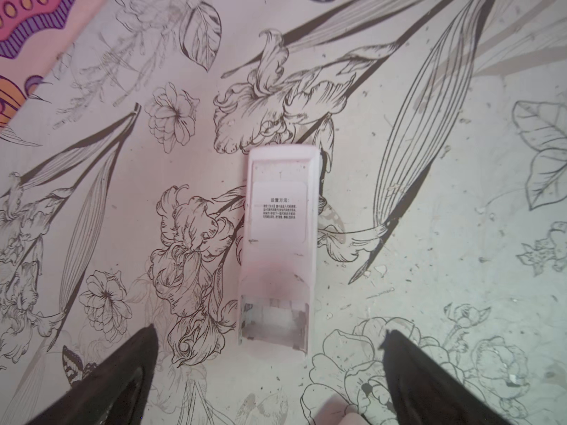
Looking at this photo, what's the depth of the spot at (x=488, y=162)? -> 16.5 cm
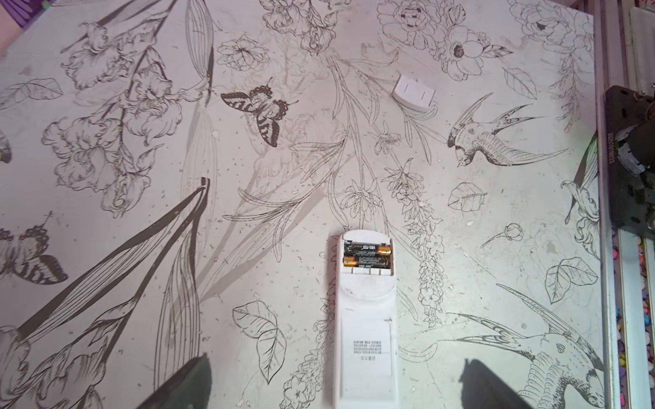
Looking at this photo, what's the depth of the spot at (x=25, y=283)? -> 25.2 cm
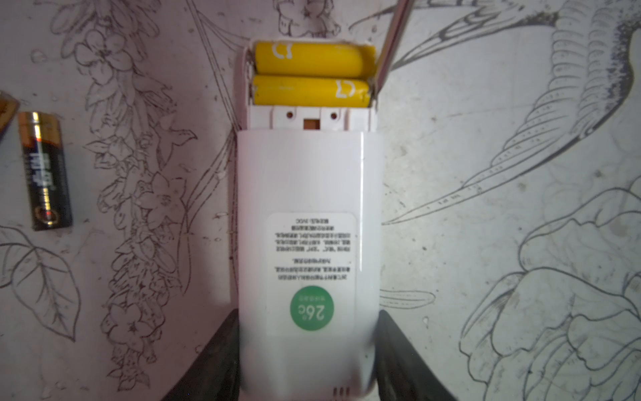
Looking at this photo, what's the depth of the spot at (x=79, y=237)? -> 9.6 cm
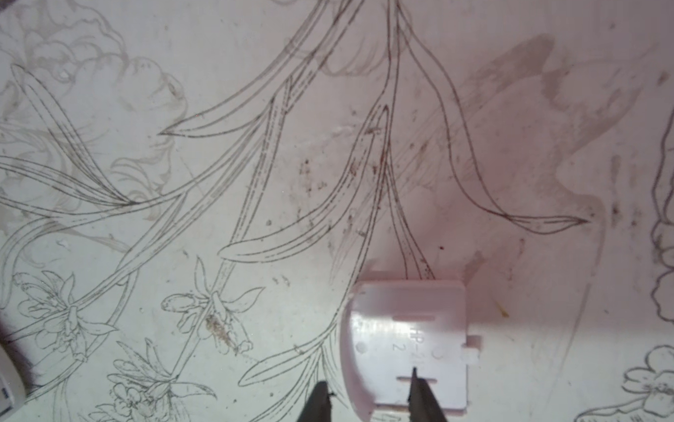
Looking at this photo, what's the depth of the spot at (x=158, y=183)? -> 13.0 cm
